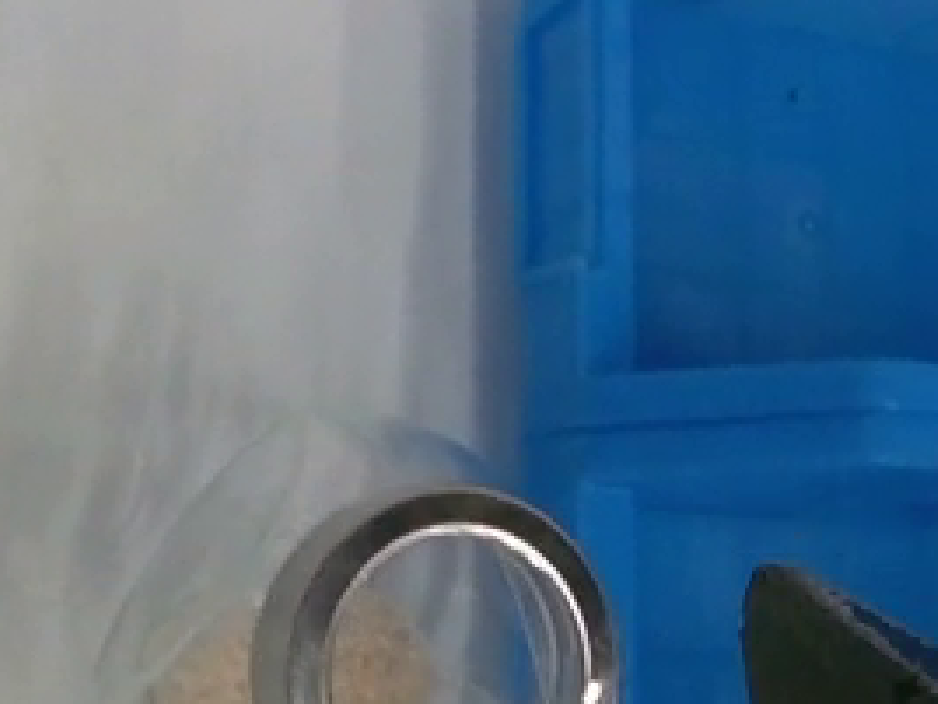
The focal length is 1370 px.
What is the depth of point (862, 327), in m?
0.42
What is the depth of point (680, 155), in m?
0.40
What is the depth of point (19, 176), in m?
0.32
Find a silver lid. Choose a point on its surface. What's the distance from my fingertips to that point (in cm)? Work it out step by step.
Where the fingertips would meet: pixel (341, 601), depth ≈ 14.9 cm
Silver lid: pixel (365, 534), depth ≈ 24.1 cm
Ahead = object depth − fingertip depth = 24.1 − 14.9 = 9.2 cm
Right of the fingertips ≈ 0.3 cm
Down from the fingertips ≈ -0.1 cm
Distance = √(ahead² + right² + down²) = √(9.2² + 0.3² + (-0.1)²) = 9.2 cm
